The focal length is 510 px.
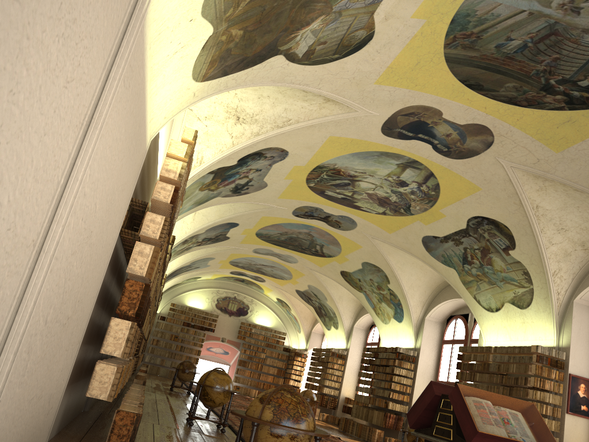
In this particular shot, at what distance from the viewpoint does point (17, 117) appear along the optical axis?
248cm

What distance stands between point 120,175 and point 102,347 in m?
2.63

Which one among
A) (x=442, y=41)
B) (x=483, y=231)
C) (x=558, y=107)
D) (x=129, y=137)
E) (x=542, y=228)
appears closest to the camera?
(x=129, y=137)

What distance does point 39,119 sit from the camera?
2806mm

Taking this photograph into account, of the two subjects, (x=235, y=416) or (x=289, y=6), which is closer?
(x=289, y=6)

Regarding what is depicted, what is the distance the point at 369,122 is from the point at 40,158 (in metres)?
9.29

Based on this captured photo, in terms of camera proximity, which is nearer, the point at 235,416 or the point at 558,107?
the point at 558,107

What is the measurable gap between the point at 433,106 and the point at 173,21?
6838 mm

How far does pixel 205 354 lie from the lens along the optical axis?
1497 inches

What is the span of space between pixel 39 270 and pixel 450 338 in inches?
757

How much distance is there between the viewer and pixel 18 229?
9.86ft

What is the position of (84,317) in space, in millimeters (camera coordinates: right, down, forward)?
(-2491, 1028, 6043)

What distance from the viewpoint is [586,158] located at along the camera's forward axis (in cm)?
1033

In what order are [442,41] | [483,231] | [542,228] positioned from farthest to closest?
[483,231]
[542,228]
[442,41]

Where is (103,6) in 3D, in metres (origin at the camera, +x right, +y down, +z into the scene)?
(-1.25, -1.48, 3.35)

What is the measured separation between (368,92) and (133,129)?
19.4 ft

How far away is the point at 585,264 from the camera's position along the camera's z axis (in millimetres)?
13417

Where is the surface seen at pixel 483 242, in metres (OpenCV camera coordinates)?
(5.51, 0.31, 14.88)

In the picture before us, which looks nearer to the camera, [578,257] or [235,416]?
[578,257]

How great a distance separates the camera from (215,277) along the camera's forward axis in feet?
117

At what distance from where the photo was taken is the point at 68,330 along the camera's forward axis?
5.20 m

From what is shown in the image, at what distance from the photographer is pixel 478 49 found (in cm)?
861

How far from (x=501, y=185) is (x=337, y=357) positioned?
1750cm
